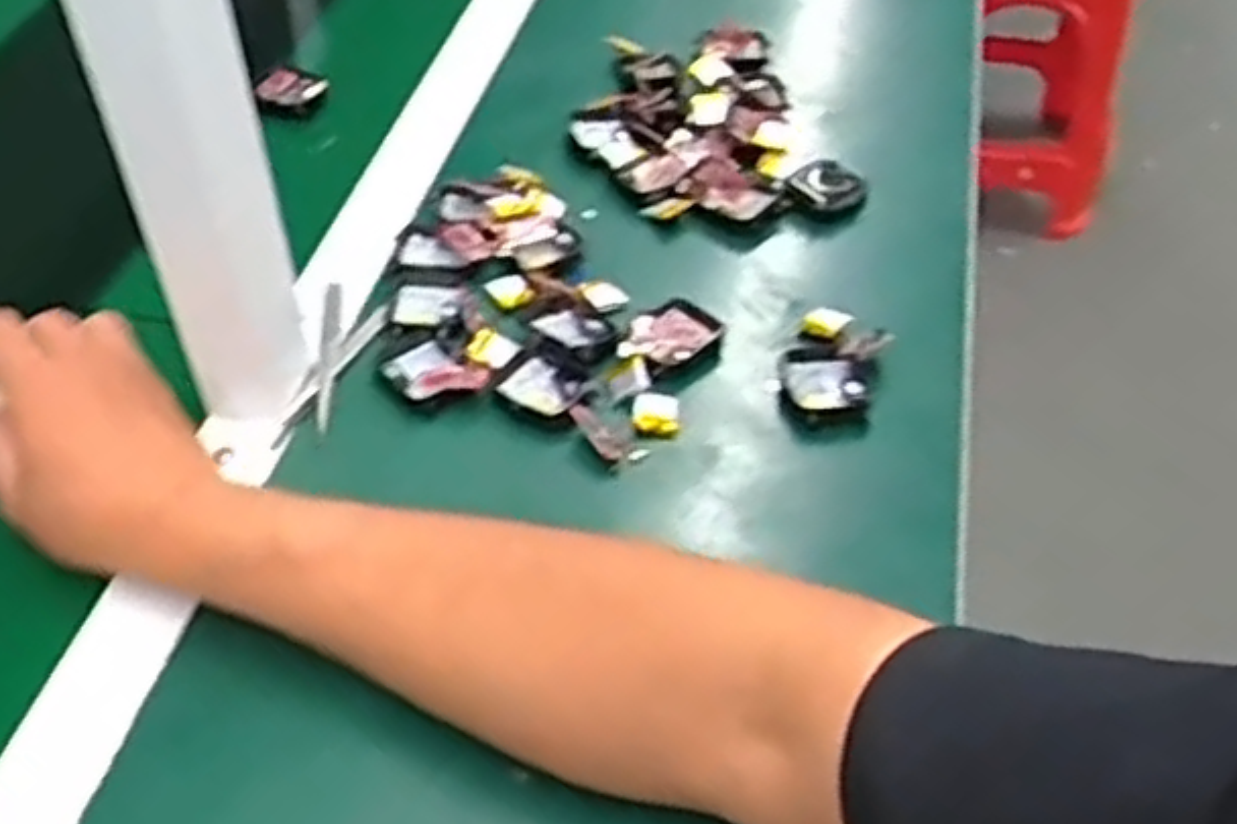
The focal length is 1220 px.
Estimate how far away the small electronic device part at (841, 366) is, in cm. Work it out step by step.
Opposite edges: (847, 313), (812, 425)
True size ≈ 5.5 cm
Size in pixels = sqrt((847 - 812)^2 + (425 - 313)^2) = 117 px
Distance from the camera = focal length * true size / size in pixels = 1220 * 5.5 / 117 = 57.4 cm
